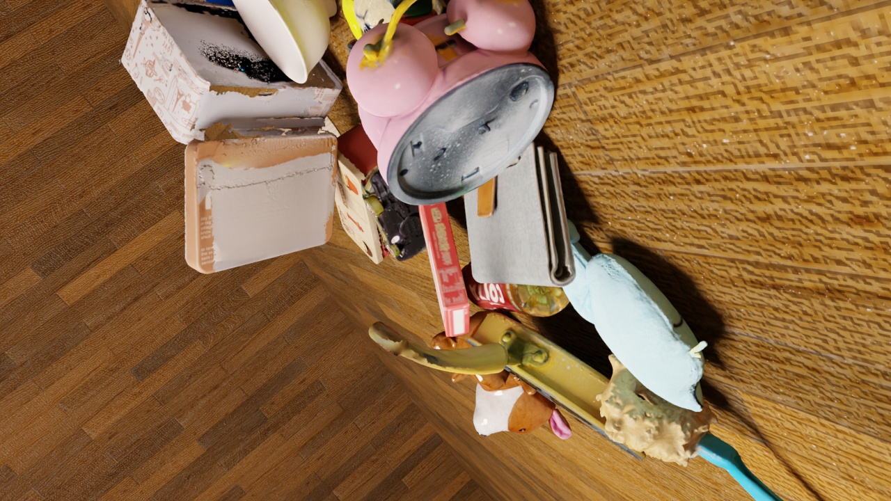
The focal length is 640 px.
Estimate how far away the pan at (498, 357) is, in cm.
55.7
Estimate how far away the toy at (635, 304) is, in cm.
46.0
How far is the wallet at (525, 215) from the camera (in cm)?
49.1
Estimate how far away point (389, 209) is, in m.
0.707
